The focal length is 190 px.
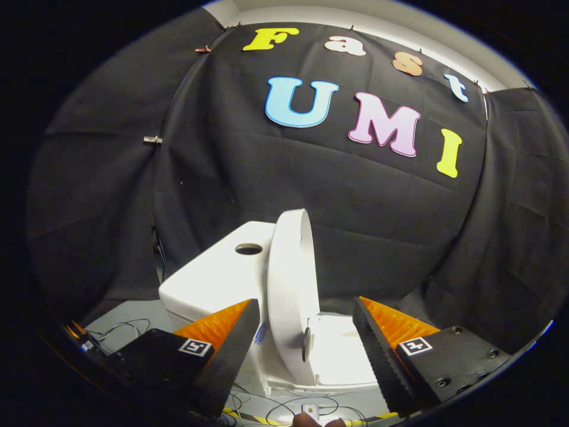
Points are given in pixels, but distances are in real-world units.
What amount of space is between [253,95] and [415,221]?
1.094 meters

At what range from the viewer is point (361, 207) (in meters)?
0.843

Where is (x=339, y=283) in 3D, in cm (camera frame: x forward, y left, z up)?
(98.2, -30.0, -44.8)

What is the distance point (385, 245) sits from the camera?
35.07 inches

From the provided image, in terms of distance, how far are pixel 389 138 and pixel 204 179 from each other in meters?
0.913

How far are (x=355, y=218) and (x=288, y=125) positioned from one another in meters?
0.580

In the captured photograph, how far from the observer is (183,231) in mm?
955

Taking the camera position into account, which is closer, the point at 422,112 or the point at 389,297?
the point at 422,112

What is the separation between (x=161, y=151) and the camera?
0.804m

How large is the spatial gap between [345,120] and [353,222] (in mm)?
554

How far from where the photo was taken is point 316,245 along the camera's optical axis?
912 mm

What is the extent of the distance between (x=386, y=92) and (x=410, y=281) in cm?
130.7

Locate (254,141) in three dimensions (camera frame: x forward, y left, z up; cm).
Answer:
(81.2, 14.1, 36.9)

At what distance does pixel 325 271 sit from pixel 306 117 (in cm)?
88.0

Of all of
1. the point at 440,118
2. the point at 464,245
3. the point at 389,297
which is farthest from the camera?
the point at 389,297

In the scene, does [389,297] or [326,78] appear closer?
[326,78]

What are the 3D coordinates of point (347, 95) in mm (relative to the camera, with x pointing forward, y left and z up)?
(744, -281, 665)

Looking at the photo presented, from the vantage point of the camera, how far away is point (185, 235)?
96.2 cm

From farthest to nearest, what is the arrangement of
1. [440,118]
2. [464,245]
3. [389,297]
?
[389,297] → [464,245] → [440,118]

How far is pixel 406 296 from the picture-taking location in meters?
1.073

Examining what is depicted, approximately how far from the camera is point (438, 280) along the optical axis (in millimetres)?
918

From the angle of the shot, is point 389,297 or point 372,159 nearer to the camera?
point 372,159

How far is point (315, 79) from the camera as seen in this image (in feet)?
2.422
